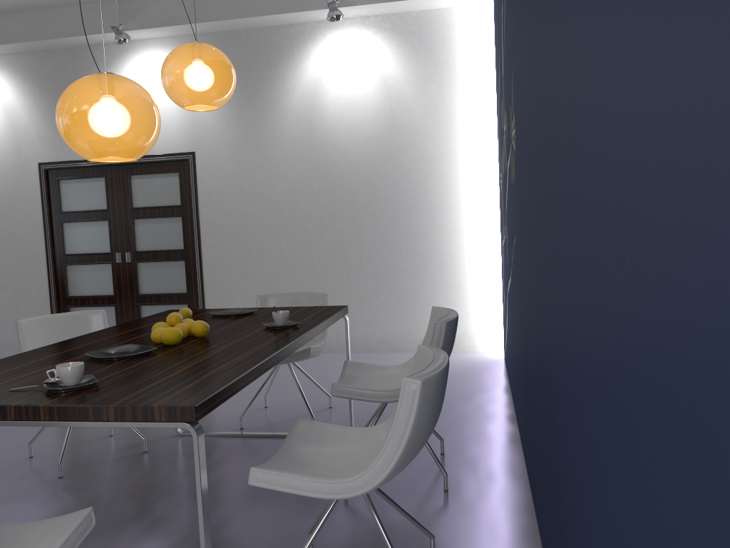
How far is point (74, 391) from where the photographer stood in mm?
1922

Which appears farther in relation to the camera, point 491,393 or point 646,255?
point 491,393

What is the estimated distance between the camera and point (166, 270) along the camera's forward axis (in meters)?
6.54

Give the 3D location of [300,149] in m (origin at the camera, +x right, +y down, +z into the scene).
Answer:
(-0.63, -1.21, 6.15)

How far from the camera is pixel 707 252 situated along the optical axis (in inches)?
22.4

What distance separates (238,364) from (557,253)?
1158 millimetres

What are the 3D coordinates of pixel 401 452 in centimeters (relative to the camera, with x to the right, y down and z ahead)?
(11, 52, 185)

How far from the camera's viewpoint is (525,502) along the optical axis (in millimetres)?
2773

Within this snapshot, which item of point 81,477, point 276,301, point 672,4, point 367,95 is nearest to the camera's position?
point 672,4

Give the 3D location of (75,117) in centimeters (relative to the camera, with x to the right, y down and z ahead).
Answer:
(-99, -53, 215)

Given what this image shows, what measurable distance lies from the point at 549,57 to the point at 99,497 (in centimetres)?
278

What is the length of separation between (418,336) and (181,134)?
3109 mm

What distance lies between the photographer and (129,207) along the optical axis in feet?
21.4

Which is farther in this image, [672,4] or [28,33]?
[28,33]

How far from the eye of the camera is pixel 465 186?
5.91 meters

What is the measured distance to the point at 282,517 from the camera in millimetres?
2739

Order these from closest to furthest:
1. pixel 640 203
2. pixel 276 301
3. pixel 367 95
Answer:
pixel 640 203 → pixel 276 301 → pixel 367 95

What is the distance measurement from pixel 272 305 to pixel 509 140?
1914 mm

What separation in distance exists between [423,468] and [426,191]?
3290mm

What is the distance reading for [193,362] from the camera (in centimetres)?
226

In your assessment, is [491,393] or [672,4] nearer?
[672,4]

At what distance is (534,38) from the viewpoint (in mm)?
2050

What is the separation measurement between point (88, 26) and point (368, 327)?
3.98 m
